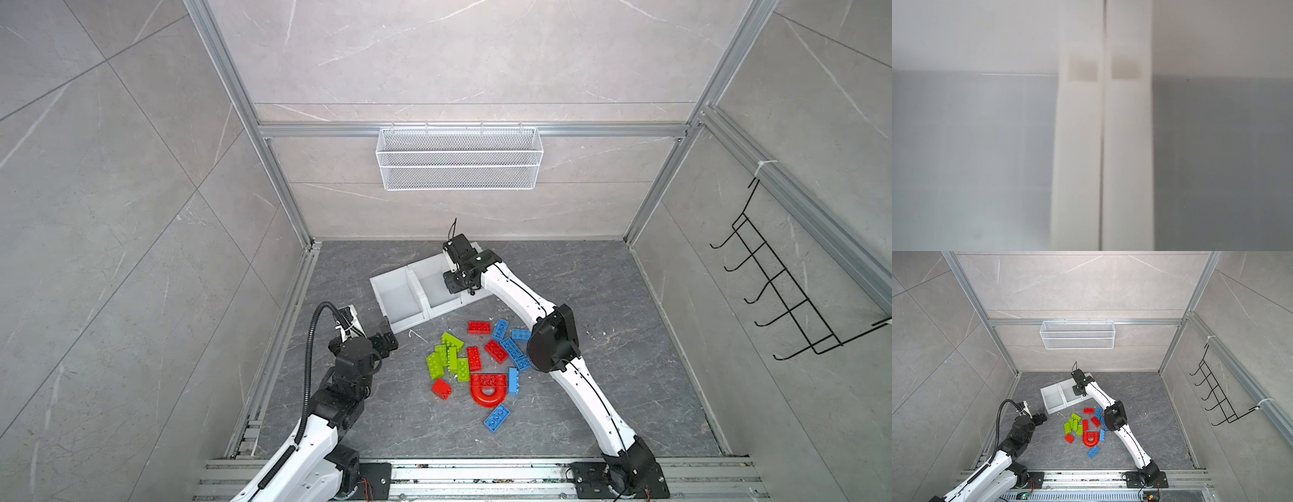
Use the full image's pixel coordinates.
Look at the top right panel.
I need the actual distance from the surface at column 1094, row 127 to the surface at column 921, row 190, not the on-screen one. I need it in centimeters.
12.8 centimeters
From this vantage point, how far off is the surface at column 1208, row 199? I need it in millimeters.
137 millimeters
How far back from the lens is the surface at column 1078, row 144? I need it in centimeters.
6.1 centimeters
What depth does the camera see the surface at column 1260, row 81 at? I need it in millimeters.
144 millimeters
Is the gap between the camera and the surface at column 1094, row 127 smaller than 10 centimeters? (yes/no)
yes
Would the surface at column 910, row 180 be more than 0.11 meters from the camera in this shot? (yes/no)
yes
